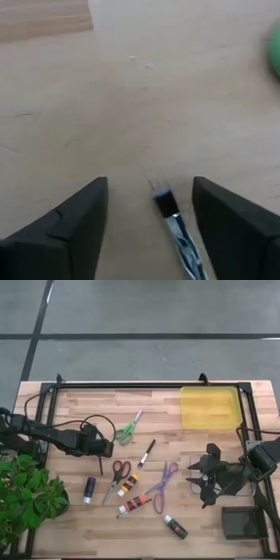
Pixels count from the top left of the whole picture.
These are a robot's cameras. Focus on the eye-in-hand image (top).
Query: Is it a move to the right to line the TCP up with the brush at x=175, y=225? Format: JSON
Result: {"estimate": true}
